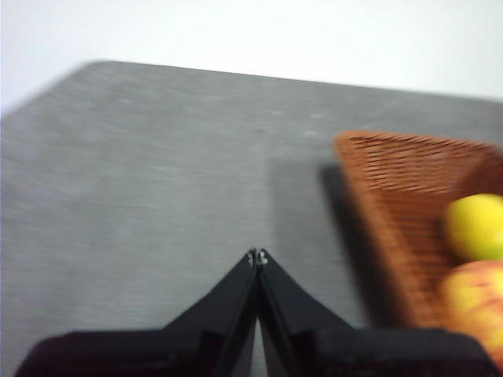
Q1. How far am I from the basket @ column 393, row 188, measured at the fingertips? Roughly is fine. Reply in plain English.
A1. 30 cm.

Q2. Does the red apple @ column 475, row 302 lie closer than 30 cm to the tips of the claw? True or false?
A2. true

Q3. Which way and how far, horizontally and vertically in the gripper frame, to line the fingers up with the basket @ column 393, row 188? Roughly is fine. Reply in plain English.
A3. Move 15 cm right and 7 cm down.

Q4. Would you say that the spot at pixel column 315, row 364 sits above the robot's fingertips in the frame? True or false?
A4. False.

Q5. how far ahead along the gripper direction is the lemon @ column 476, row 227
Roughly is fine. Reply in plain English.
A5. I'd say 14 cm.

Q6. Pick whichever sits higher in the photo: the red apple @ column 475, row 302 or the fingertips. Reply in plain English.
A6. In the photo, the fingertips appear higher than the red apple @ column 475, row 302.

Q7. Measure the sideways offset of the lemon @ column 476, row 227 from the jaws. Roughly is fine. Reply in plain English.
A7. Roughly 17 cm right.

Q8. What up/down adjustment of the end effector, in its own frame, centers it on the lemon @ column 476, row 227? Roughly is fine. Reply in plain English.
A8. Move the gripper 5 cm down.

